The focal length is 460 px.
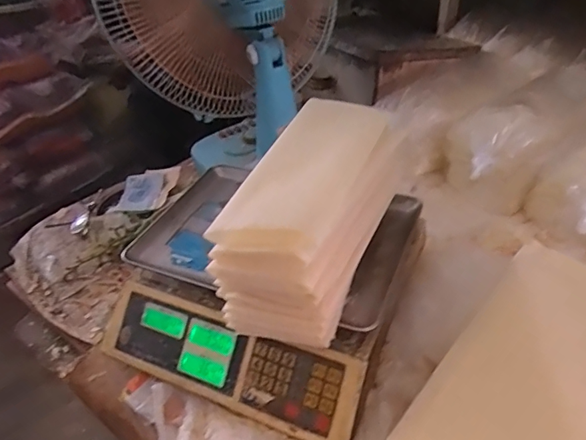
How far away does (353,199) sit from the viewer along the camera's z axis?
0.45 meters

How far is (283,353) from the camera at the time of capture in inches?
19.66

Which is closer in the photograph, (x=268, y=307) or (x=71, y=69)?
(x=268, y=307)

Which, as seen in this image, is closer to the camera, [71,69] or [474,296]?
[474,296]

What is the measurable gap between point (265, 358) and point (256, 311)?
0.247ft

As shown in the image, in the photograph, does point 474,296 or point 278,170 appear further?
point 474,296

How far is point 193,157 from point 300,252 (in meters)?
0.61

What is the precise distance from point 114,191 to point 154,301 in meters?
0.38

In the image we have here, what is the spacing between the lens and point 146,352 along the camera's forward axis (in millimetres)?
559

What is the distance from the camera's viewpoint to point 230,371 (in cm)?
51.7

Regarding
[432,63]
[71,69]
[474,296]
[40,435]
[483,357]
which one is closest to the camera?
[483,357]

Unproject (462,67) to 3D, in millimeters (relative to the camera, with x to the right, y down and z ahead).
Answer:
(318, -287, 858)

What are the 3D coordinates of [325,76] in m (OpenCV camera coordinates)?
(0.071, -0.309, 0.992)

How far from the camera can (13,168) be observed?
4.653 feet

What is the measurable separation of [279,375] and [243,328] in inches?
2.67

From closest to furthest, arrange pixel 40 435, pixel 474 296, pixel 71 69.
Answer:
1. pixel 474 296
2. pixel 40 435
3. pixel 71 69

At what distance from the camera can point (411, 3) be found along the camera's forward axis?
4.111 ft

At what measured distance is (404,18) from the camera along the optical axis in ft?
4.23

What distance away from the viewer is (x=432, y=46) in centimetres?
87.2

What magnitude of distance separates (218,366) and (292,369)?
0.09m

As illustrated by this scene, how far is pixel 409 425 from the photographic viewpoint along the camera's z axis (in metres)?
0.42

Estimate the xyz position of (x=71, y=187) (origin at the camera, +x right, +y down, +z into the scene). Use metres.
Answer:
(-0.761, -0.113, 1.597)

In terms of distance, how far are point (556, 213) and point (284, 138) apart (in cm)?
42.6
